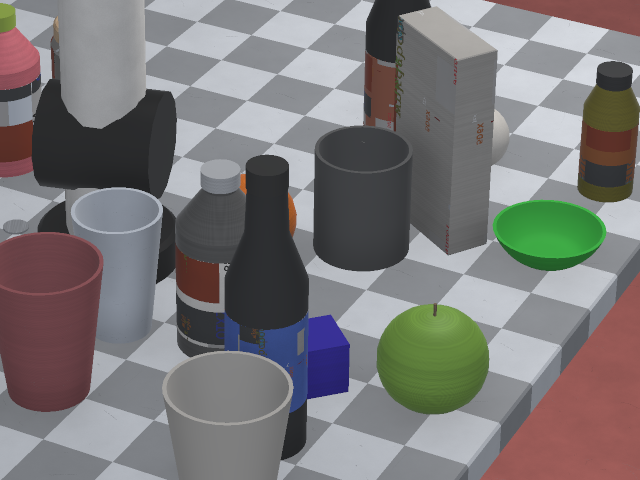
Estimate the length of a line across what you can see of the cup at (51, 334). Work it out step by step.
Actual span ~ 13.4 cm
Opposite edges: (51, 411), (52, 232)
Span in pixels = sqrt((52 - 51)**2 + (411 - 232)**2) = 179 px
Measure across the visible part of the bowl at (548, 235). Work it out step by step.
Actual span ~ 9.0 cm
Opposite edges: (495, 235), (605, 235)
Span in pixels = 605 - 495 = 110 px
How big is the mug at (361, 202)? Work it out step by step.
Actual span ~ 12.0 cm
Opposite edges: (359, 270), (364, 126)
Span in pixels = sqrt((364 - 359)**2 + (270 - 126)**2) = 144 px
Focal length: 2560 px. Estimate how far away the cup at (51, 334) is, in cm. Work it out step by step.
Depth = focal length * actual span / span in pixels = 2560 * 13.4 / 179 = 191.6 cm
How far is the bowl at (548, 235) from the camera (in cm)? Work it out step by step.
Depth = focal length * actual span / span in pixels = 2560 * 9.0 / 110 = 209.5 cm
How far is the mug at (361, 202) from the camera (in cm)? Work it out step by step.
Depth = focal length * actual span / span in pixels = 2560 * 12.0 / 144 = 213.3 cm
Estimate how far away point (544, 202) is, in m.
2.13
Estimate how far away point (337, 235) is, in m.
2.08
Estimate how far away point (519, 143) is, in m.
2.27
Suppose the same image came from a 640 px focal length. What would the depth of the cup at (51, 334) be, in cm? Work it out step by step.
Depth = focal length * actual span / span in pixels = 640 * 13.4 / 179 = 47.9 cm
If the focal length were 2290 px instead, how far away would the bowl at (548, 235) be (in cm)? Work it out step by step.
Depth = focal length * actual span / span in pixels = 2290 * 9.0 / 110 = 187.4 cm
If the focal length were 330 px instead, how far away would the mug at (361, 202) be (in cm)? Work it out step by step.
Depth = focal length * actual span / span in pixels = 330 * 12.0 / 144 = 27.5 cm
